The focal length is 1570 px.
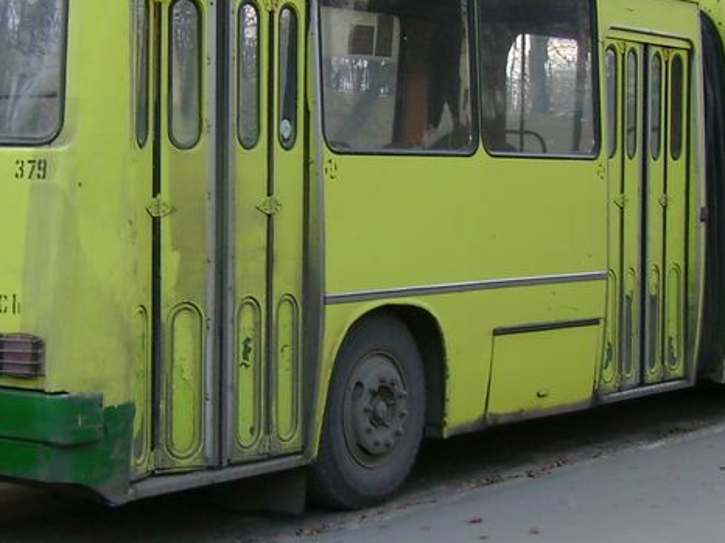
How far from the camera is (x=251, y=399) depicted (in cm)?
752

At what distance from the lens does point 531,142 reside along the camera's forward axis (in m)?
9.58

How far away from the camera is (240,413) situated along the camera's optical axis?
746 cm

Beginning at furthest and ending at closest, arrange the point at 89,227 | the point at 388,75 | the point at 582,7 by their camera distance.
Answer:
the point at 582,7 → the point at 388,75 → the point at 89,227

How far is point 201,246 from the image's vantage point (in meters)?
7.27

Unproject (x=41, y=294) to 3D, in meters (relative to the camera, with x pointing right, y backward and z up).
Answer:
(-1.36, -6.65, -0.10)

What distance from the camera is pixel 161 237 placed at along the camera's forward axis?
709 cm

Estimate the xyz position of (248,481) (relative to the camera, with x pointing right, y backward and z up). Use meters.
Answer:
(-0.59, -8.15, -1.07)

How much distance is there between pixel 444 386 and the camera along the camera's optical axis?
8.86 meters

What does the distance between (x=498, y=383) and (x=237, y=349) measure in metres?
2.33

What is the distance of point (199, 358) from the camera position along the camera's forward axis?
727cm

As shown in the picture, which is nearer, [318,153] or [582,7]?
[318,153]

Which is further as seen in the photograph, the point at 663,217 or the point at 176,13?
the point at 663,217

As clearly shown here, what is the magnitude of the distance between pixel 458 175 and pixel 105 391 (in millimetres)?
2907

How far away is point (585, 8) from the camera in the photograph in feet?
33.5

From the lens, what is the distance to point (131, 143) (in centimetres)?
692

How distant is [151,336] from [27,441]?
28.5 inches

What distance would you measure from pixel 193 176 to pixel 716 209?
228 inches

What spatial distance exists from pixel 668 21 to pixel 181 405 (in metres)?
5.51

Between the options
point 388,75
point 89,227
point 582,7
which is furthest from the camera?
point 582,7

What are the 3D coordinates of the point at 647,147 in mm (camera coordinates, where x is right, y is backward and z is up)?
(1959, -10772, 855)

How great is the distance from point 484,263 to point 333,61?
1704 mm

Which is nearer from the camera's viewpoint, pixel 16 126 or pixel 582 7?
pixel 16 126
